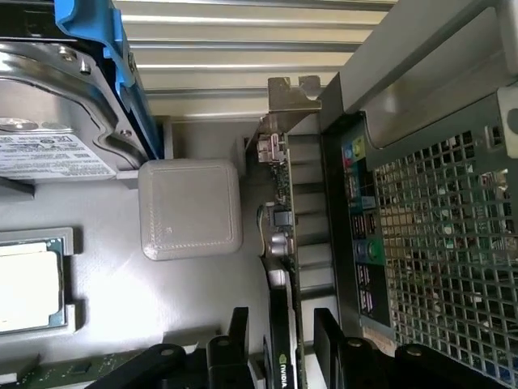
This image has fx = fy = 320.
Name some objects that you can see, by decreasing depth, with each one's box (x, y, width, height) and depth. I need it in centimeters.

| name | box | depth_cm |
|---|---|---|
| CPU processor | [0, 237, 67, 100] | 18.9 |
| silver hard drive | [0, 42, 148, 141] | 11.2 |
| gray square box | [138, 160, 104, 100] | 9.0 |

